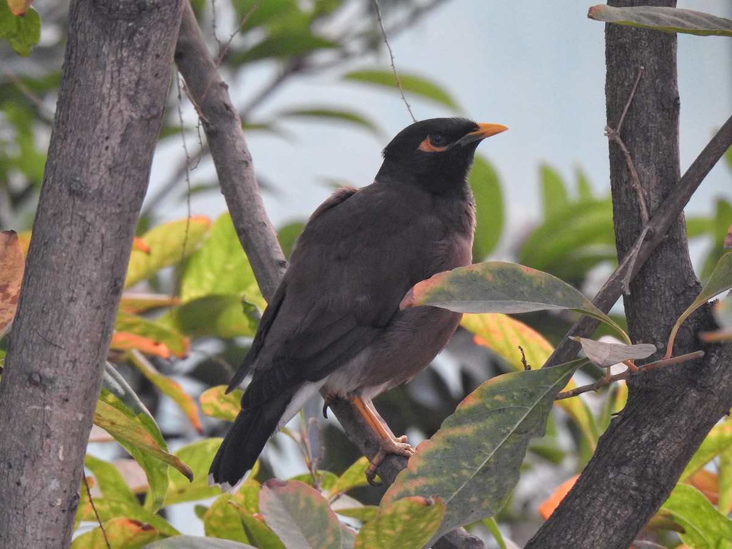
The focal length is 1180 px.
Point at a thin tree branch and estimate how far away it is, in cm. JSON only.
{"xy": [626, 152], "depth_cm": 58.4}
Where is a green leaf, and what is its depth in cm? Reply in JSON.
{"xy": [501, 292], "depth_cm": 53.4}
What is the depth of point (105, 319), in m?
0.514
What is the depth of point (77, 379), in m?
0.510
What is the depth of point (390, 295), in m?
0.788
